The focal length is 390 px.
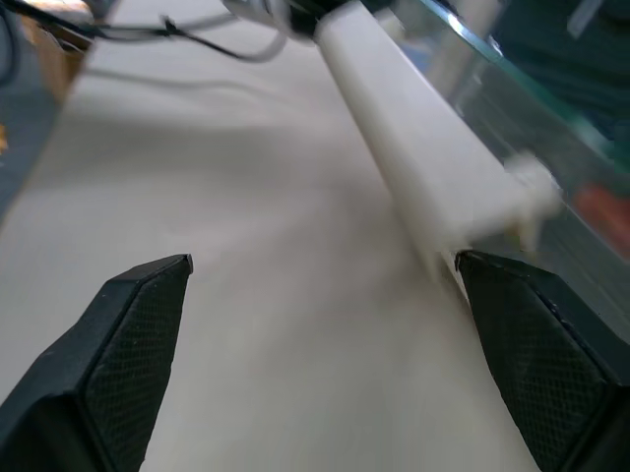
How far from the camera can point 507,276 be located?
7.8 centimetres

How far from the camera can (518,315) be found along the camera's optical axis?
0.073 meters

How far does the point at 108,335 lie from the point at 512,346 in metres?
0.072

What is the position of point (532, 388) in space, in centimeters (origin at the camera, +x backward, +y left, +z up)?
(-6.8, -3.9, -2.7)

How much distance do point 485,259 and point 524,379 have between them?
2.9cm

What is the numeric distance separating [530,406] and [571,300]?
2.0 centimetres

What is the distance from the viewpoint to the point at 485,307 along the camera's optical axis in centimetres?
8.6

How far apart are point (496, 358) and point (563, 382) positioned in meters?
0.019

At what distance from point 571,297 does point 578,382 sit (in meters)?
0.016

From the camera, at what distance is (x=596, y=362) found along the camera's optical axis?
0.057 m

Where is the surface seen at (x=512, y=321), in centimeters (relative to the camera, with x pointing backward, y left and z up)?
(-7.5, -3.9, -1.7)

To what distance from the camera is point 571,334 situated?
6.2 cm

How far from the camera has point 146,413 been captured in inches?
2.82

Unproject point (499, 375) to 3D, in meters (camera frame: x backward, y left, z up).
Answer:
(-0.079, -0.039, -0.029)

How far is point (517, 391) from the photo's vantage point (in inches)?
2.86

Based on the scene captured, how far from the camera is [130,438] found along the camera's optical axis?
6.6cm

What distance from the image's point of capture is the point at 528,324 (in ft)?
0.230
